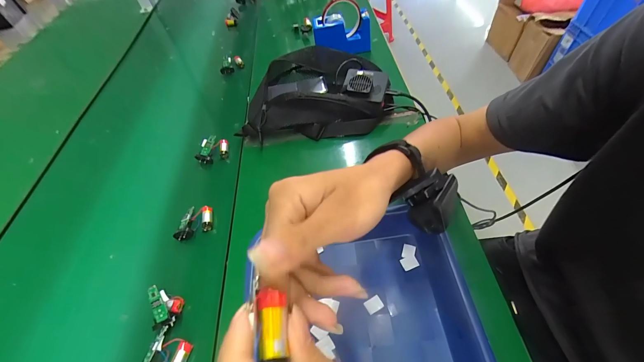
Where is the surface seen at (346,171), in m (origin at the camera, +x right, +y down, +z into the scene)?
(0.017, -0.006, 0.185)

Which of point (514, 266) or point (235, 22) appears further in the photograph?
point (235, 22)

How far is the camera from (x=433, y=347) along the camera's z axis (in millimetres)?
297

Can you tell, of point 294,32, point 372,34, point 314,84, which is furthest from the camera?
point 294,32

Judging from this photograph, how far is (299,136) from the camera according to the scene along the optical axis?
517mm

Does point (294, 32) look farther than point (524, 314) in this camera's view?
Yes

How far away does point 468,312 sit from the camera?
335 mm

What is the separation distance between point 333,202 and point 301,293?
57 mm

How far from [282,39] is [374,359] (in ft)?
2.67

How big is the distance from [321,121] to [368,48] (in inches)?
12.39

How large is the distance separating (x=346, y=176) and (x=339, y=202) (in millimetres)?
23

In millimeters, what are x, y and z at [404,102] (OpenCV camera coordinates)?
(154, -148, 508)

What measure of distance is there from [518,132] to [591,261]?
142 millimetres

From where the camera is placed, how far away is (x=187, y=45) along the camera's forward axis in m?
1.01

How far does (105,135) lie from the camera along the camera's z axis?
0.58 meters

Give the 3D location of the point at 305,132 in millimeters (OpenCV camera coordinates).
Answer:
(-31, -92, 512)

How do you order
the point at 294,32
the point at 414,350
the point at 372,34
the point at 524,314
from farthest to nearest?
the point at 294,32 → the point at 372,34 → the point at 524,314 → the point at 414,350

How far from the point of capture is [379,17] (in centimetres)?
209.4

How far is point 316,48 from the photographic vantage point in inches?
20.32

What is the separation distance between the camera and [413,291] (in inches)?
13.04

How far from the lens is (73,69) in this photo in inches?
37.84

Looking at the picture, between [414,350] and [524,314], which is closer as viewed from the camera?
[414,350]

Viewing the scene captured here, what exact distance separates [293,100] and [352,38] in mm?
279
